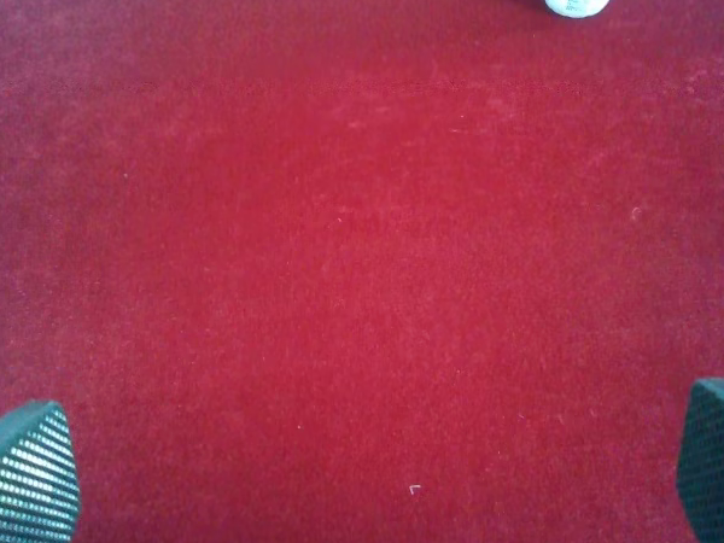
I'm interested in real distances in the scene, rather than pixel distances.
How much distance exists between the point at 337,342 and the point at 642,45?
0.33 meters

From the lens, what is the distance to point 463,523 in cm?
35.2

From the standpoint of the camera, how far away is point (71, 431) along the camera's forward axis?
379 millimetres

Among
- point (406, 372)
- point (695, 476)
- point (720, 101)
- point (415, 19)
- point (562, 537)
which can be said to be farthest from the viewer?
point (415, 19)

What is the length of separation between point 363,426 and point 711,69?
1.183 ft

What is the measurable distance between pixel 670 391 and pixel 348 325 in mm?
173

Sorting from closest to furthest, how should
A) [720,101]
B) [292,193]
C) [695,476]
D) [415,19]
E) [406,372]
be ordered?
1. [695,476]
2. [406,372]
3. [292,193]
4. [720,101]
5. [415,19]

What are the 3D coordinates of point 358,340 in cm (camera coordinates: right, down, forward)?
(-0.2, 3.8, 40.6)

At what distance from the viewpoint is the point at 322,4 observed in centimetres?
56.7

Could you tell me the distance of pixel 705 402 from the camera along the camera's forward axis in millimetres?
113

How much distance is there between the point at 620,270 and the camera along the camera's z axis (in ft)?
1.41

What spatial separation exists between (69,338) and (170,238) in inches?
3.24

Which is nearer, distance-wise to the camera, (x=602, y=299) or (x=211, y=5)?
(x=602, y=299)

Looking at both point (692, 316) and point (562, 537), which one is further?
point (692, 316)

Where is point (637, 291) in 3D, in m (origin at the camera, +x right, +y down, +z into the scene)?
(0.157, 0.011, 0.423)

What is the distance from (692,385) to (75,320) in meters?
0.34

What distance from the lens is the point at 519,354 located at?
1.318 ft

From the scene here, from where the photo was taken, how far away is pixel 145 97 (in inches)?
20.20

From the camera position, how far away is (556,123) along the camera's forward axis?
1.630ft

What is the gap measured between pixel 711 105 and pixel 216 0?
367 millimetres

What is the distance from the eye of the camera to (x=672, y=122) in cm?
49.6

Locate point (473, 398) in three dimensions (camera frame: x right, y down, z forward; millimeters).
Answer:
(59, 67, 387)

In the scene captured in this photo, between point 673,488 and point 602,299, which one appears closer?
point 673,488
